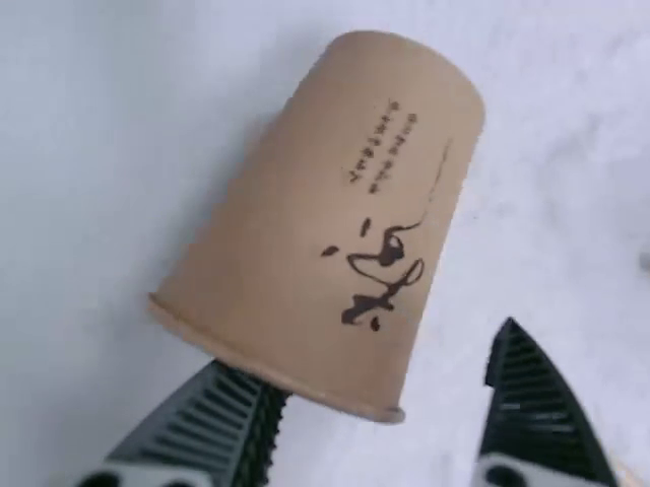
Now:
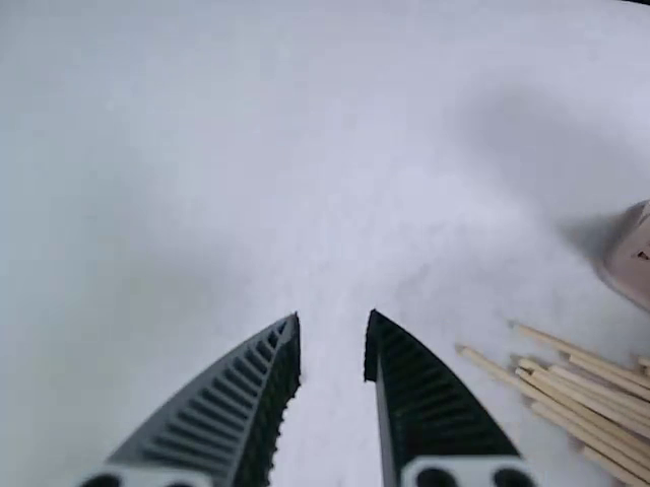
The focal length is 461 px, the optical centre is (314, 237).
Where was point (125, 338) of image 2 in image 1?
[112, 251]
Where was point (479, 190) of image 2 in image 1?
out of view
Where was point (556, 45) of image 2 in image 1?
out of view
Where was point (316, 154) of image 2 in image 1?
out of view
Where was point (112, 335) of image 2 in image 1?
[92, 246]
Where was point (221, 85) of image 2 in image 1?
out of view
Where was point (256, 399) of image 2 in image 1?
on the gripper
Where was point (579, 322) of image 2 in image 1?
out of view
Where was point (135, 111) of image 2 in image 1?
out of view
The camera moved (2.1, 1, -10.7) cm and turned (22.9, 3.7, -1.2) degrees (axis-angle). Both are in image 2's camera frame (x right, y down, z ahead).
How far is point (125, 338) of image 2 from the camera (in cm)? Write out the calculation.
Match in image 1: (112, 251)
Lens distortion: small
Without the rotation = (112, 251) rotated by (-22.9, -3.7, 1.2) degrees = (50, 447)
Parallax in y = 447 - 338 = 109 px
Pixels from centre = 447 - 237 = 210 px
Depth = (focal length * move down - pixels from centre * move ahead) / parallax = (461 * 1 - 210 * (-10.7)) / 109 = (461 - (-2247)) / 109 = 2708 / 109 = 24.8 cm
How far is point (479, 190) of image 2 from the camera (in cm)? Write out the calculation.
Match in image 1: out of view, so can't triangulate
Depth by eye ≈ 26.9 cm
